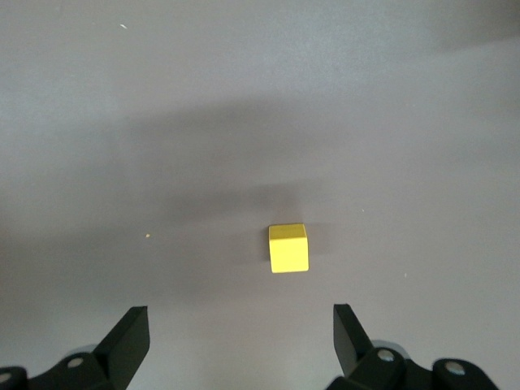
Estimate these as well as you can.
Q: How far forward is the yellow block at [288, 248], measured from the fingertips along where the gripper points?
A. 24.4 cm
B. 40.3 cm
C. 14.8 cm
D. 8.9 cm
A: A
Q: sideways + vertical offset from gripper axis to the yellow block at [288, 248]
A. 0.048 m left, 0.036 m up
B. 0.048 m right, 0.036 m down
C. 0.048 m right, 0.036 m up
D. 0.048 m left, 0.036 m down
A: B
